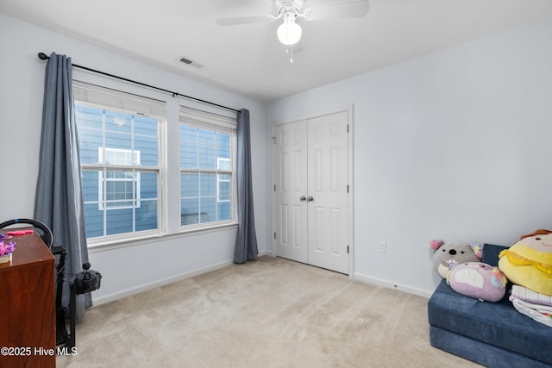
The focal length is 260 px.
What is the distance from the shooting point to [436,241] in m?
2.54

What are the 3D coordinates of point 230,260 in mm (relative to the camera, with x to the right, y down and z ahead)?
(-661, 1120, 3744)

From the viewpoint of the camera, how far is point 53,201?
218 cm

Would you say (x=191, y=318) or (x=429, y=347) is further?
(x=191, y=318)

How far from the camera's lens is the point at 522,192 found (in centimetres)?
218

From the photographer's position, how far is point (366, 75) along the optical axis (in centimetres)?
311

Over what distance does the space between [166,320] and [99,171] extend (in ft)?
5.36

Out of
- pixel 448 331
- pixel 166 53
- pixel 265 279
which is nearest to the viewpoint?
pixel 448 331

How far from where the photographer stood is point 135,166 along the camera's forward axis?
2855 millimetres

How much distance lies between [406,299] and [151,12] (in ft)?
11.4

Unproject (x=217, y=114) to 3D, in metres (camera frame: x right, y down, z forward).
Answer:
(-0.82, -0.98, 3.61)

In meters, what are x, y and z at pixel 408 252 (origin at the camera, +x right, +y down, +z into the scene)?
(1.45, 0.75, 2.81)

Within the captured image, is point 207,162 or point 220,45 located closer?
point 220,45

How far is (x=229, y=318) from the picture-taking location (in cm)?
227

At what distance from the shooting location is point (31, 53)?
216 centimetres

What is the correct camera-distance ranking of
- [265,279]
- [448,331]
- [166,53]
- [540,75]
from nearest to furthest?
[448,331] → [540,75] → [166,53] → [265,279]

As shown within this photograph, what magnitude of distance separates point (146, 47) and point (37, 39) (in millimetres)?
835

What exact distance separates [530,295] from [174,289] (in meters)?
3.08

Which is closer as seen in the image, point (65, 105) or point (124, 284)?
point (65, 105)

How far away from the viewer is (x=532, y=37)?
2148 millimetres

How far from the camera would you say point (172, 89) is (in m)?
3.10

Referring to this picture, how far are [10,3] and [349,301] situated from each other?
379cm

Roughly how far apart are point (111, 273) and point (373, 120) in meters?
3.32
